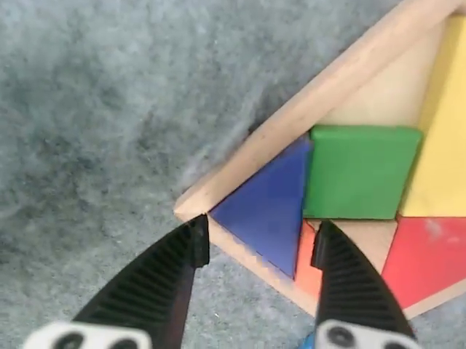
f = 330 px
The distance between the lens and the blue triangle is 12.8 cm.
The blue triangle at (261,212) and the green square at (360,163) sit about 4.0 cm from each other.
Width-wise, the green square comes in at 3.5 cm.
